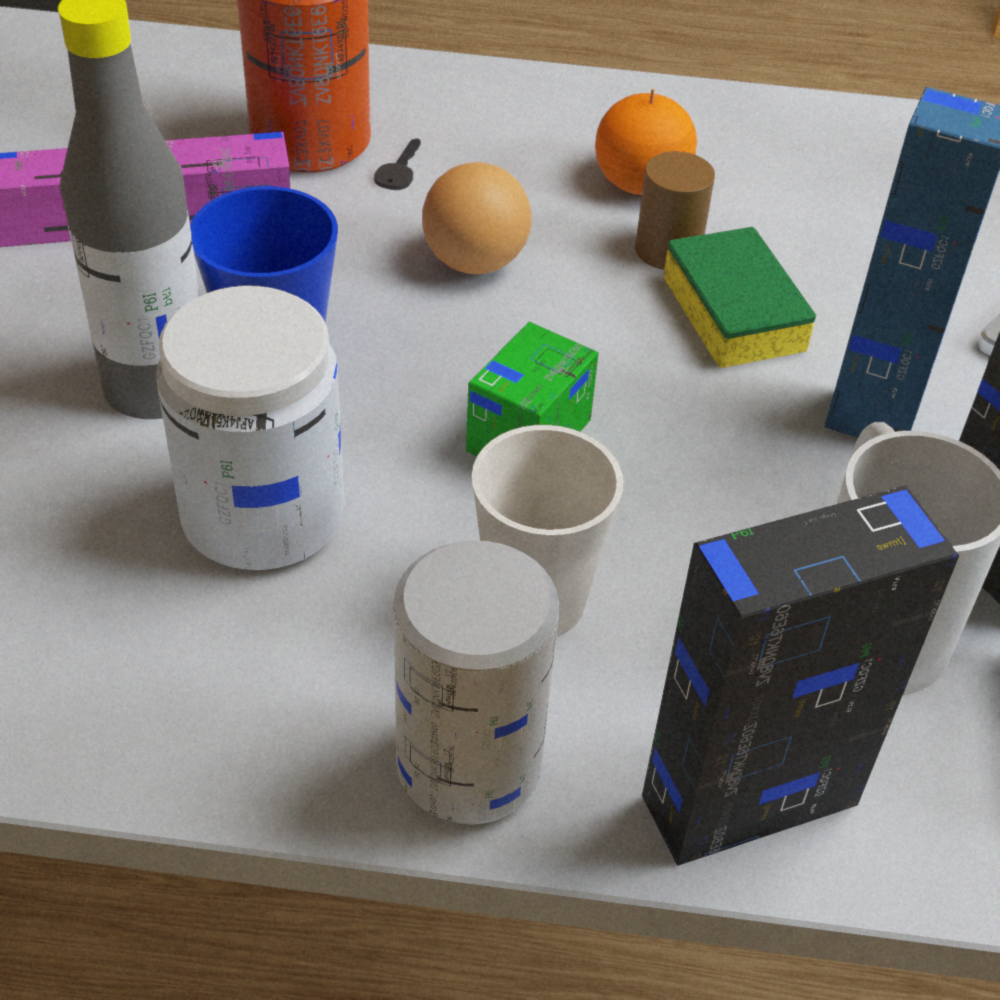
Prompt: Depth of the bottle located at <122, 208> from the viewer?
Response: 72.7 cm.

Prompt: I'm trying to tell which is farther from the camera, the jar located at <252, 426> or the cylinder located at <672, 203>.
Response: The cylinder.

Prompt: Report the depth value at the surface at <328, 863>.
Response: 65.1 cm.

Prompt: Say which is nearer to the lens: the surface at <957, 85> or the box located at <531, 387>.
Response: The box located at <531, 387>.

